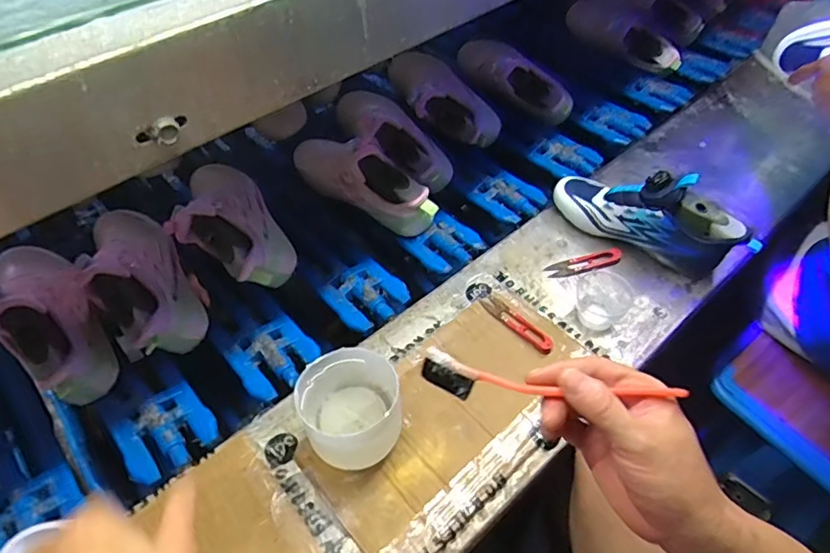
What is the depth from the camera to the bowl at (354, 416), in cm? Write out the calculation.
Edge pixels: (347, 347), (347, 470)
True size across the view ≈ 12.0 cm
Size in pixels = 470 − 347 = 123 px
Focal length ≈ 530 px
Depth = focal length × true size / size in pixels = 530 × 12.0 / 123 = 51.7 cm
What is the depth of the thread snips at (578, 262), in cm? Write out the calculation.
Edge pixels: (543, 271), (622, 252)
True size across the view ≈ 10.6 cm
Size in pixels = √((622 − 543)² + (271 − 252)²) = 81 px
Depth = focal length × true size / size in pixels = 530 × 10.6 / 81 = 69.4 cm
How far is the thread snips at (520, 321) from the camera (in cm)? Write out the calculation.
Edge pixels: (482, 297), (552, 350)
True size across the view ≈ 10.3 cm
Size in pixels = √((552 − 482)² + (350 − 297)²) = 88 px
Depth = focal length × true size / size in pixels = 530 × 10.3 / 88 = 62.0 cm
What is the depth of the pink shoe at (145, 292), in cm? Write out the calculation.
Edge pixels: (100, 215), (184, 353)
True size across the view ≈ 20.3 cm
Size in pixels = √((184 − 100)² + (353 − 215)²) = 162 px
Depth = focal length × true size / size in pixels = 530 × 20.3 / 162 = 66.4 cm
